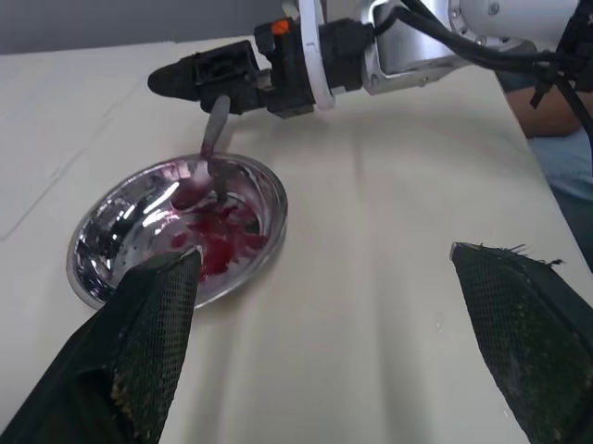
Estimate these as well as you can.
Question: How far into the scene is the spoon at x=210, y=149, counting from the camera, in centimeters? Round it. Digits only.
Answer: 28

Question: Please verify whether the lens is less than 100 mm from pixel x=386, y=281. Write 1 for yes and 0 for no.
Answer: 0

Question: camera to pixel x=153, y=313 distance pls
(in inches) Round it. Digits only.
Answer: 3

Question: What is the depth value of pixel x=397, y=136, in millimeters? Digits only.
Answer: 299

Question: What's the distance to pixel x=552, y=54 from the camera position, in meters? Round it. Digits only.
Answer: 0.20

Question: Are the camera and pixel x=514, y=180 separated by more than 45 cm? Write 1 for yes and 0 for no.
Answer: 0

